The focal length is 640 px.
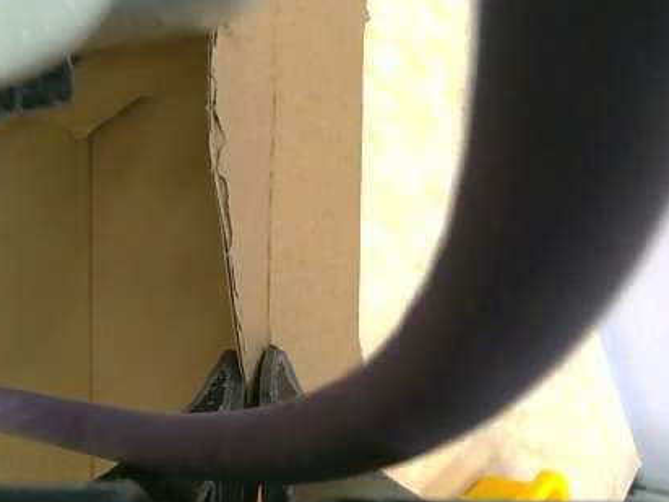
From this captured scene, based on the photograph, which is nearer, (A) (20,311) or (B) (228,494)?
(B) (228,494)

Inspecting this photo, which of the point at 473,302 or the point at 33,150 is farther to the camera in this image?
the point at 33,150

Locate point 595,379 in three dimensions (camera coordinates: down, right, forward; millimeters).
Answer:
(132, 265, 673)

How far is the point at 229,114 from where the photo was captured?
129 millimetres

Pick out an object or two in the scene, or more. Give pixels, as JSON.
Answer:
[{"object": "purple cable", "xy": [497, 208]}]

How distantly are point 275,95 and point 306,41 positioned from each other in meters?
0.02

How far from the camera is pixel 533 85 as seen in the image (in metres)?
0.04

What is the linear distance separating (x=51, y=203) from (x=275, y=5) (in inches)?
7.27

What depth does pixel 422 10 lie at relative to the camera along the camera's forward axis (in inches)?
19.37

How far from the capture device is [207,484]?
7.3cm

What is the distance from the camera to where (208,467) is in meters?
0.07

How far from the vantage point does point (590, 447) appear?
66.2 centimetres

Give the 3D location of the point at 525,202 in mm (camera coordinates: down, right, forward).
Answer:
(-3, 12, 42)

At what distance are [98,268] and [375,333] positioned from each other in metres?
0.21

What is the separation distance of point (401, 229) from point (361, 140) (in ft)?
0.97

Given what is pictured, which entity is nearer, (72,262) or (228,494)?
(228,494)

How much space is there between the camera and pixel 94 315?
0.29m

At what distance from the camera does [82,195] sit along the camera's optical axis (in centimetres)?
29.1
